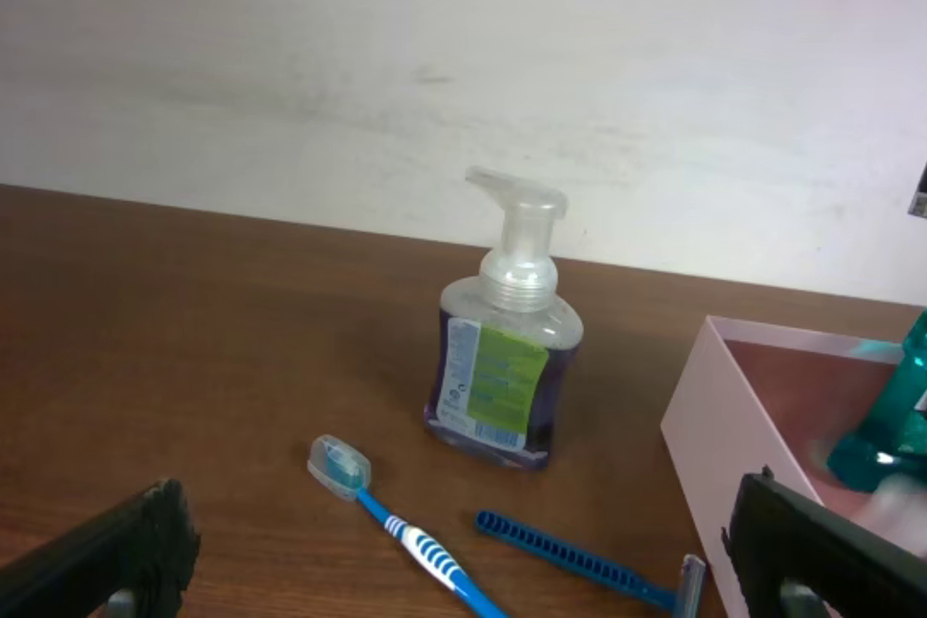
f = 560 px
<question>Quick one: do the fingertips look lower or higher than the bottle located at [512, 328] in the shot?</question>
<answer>Lower</answer>
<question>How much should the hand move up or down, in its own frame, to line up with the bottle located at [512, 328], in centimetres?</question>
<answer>down by 6.4</answer>
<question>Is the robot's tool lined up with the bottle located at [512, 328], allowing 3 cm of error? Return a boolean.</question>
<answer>False</answer>
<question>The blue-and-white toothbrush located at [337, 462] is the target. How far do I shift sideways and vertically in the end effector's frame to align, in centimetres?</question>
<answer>left by 7.0 / down by 13.4</answer>
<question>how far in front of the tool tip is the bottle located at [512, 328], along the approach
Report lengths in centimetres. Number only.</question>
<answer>18.6</answer>
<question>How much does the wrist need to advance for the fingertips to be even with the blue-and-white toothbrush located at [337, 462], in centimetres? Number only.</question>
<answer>16.3</answer>
